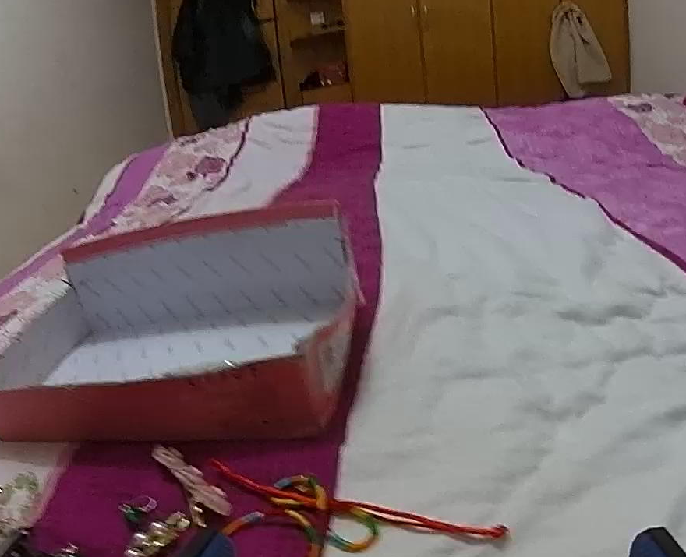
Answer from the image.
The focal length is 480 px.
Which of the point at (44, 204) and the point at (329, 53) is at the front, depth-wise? the point at (44, 204)
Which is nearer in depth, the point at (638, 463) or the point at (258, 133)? the point at (638, 463)
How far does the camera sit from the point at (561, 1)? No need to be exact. 2.2 m
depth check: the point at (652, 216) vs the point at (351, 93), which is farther the point at (351, 93)
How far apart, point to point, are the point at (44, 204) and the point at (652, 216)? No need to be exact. 2.4 m
